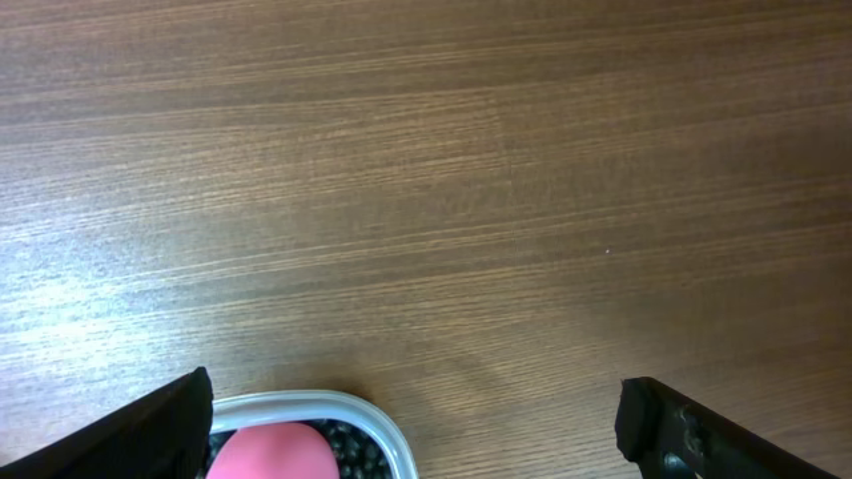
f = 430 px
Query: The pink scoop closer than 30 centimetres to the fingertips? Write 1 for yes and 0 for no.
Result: 1
